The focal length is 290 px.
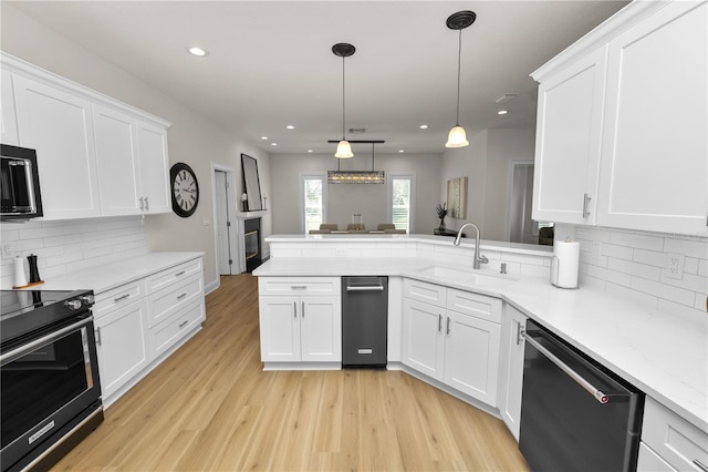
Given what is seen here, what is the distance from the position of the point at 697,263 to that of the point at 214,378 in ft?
10.6

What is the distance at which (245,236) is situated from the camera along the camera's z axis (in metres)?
6.02

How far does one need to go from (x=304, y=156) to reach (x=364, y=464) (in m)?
7.52

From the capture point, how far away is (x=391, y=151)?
7.82m

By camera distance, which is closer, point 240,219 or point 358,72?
point 358,72

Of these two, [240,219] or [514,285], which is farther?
[240,219]

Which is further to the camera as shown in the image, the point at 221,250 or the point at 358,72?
the point at 221,250

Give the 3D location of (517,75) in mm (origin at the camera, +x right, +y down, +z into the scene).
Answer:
(1733, -1697, 3074)

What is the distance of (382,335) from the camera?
2514mm

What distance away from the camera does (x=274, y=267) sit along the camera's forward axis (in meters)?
2.61

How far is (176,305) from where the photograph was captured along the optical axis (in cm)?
284

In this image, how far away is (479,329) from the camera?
6.54ft

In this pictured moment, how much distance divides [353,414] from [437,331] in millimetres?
857

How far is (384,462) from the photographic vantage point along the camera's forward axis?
1.68 meters

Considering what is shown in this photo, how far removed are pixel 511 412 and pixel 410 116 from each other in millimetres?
4083

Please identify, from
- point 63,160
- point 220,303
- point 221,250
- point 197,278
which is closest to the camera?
point 63,160

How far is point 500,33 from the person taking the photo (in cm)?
229

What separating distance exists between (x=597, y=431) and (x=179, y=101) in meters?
4.95

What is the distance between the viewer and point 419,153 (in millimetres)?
8094

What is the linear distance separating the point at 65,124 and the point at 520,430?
354 cm

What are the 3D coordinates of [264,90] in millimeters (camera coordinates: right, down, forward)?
(-1059, -1730, 3443)

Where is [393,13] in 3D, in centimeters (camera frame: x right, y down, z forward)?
(28, -157, 205)

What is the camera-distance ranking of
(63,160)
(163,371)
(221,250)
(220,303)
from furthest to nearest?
1. (221,250)
2. (220,303)
3. (163,371)
4. (63,160)
